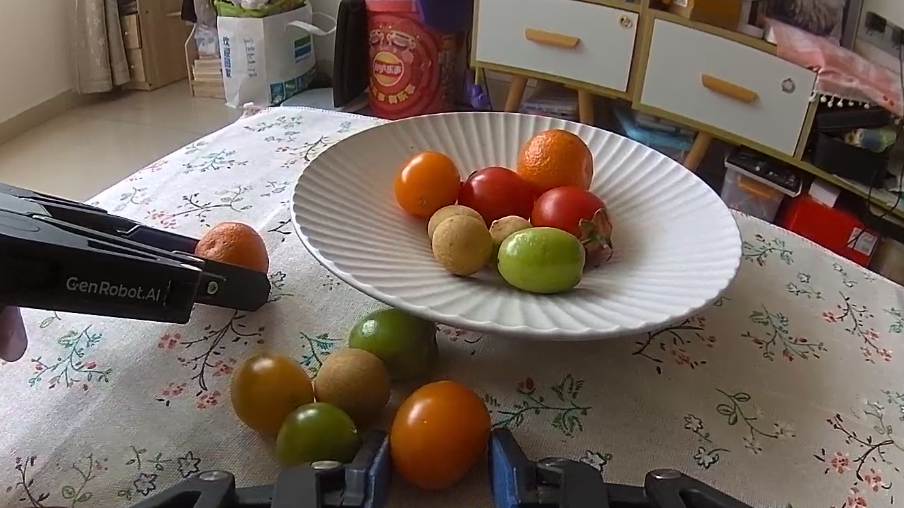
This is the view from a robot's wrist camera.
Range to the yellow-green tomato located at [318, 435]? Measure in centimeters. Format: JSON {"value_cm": 14.3}
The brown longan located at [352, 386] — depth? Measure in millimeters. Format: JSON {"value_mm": 159}
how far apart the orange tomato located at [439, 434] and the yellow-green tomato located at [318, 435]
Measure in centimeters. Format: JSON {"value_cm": 3.9}
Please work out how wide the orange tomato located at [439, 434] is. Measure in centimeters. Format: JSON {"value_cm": 3.1}
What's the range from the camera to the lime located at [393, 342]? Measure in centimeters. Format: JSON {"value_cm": 17.5}
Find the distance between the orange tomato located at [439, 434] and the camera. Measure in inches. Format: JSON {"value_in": 5.0}
